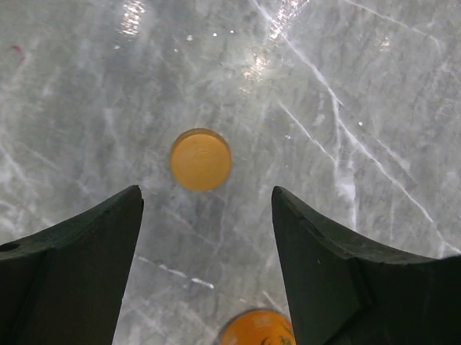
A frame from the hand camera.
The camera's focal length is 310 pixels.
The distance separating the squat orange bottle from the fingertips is 13.1 cm.
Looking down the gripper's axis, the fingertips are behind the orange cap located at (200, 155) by 4.5 cm.
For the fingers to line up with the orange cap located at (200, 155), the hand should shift 0.5 cm to the left.
